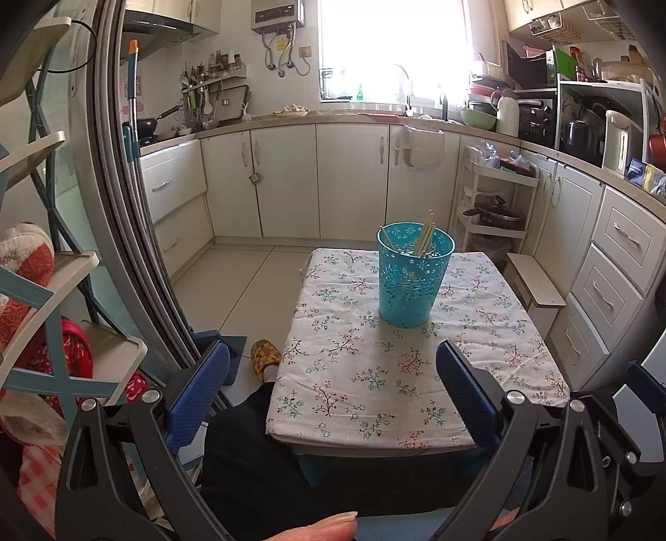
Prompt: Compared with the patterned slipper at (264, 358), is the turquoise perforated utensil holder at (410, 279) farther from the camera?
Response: No

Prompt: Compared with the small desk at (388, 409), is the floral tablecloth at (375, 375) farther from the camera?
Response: Yes

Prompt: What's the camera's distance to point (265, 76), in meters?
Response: Roughly 1.409 meters from the viewpoint.

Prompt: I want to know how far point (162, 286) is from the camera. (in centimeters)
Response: It's roughly 41.7 centimeters from the lens.

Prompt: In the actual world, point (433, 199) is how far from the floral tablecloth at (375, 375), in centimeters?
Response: About 114.1 centimeters apart.

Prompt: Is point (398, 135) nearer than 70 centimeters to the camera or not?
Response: No

